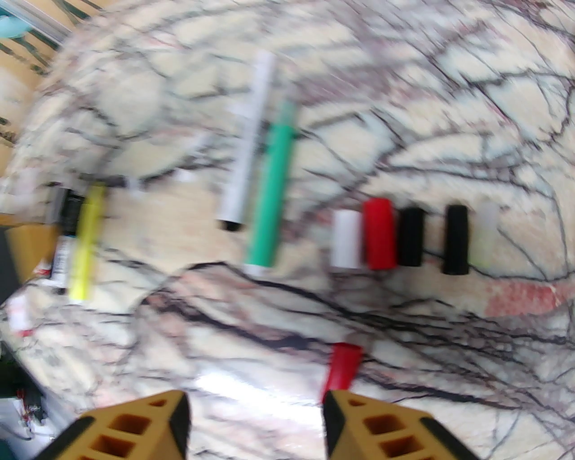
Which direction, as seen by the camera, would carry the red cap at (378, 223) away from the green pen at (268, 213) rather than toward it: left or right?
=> Right.
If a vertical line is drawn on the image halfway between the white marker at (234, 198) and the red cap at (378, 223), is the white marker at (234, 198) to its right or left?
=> Left.
